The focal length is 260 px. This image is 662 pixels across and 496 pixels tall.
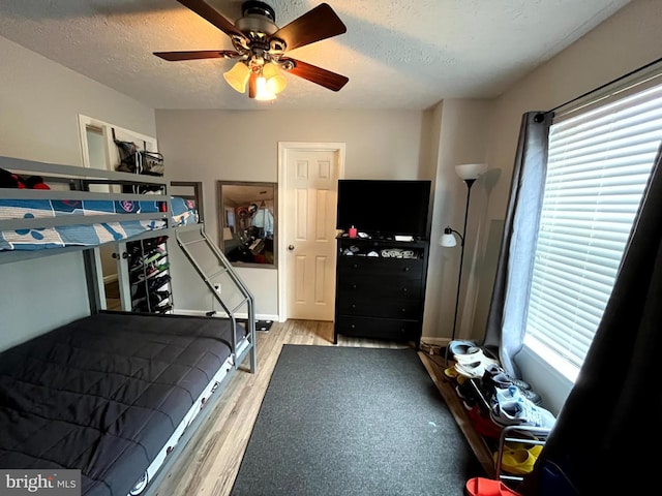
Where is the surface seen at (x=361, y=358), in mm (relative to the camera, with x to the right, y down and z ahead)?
(291, 1052, 2496)

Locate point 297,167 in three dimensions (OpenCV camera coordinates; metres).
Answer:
(-0.38, -0.90, 2.94)

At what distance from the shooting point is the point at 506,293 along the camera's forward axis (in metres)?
1.84

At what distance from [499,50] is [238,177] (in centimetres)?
248

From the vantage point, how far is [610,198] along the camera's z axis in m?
1.27

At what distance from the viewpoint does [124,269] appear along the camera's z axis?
238 cm

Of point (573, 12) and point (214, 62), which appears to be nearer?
point (573, 12)

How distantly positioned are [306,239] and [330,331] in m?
1.09

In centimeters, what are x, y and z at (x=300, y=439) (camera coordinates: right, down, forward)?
(-19, 118, 160)

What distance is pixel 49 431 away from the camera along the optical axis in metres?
1.00

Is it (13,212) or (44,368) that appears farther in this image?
(44,368)

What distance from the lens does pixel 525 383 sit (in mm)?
1701

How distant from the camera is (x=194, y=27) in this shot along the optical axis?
57.9 inches

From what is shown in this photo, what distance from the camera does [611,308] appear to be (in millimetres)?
1036

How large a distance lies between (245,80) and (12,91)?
1.56m

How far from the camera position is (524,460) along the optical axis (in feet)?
4.45

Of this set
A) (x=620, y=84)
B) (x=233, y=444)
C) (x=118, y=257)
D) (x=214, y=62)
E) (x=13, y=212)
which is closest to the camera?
(x=13, y=212)

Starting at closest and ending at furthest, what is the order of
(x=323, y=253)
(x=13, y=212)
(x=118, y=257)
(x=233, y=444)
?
(x=13, y=212), (x=233, y=444), (x=118, y=257), (x=323, y=253)

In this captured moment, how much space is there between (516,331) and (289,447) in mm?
1693

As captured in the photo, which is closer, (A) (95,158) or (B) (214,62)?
(B) (214,62)

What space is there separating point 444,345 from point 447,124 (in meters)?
2.20

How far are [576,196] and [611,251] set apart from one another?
394 millimetres

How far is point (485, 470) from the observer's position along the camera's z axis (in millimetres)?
1454
